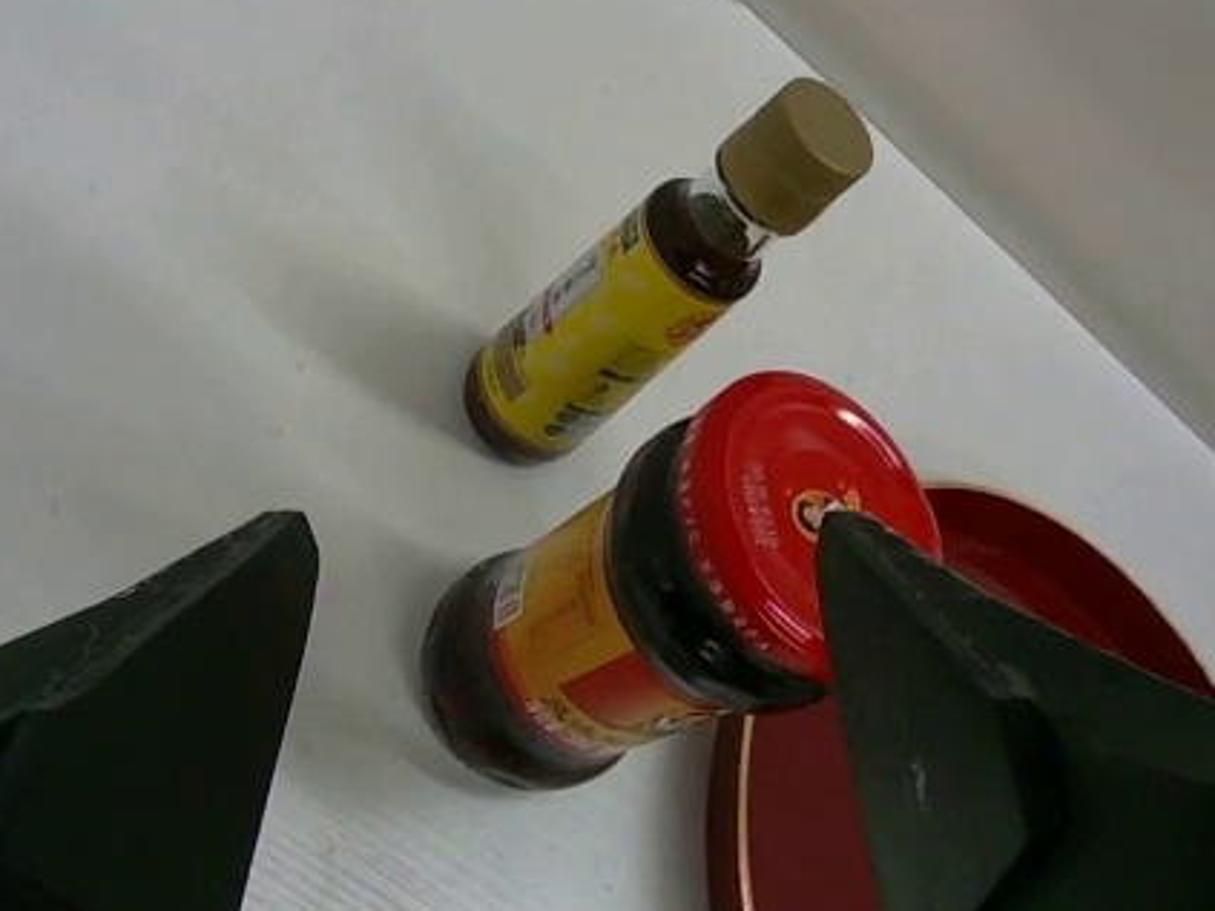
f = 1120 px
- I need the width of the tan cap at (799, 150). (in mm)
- I'd say 35 mm.
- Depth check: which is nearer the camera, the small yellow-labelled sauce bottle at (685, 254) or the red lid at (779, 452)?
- The red lid is closer to the camera.
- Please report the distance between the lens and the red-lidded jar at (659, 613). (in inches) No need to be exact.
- The depth is 9 in.
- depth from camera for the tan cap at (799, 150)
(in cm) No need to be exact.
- Maybe 25 cm.
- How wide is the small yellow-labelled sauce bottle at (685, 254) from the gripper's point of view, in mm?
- I'd say 35 mm.
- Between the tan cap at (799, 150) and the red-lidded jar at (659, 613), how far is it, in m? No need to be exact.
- Around 0.11 m.
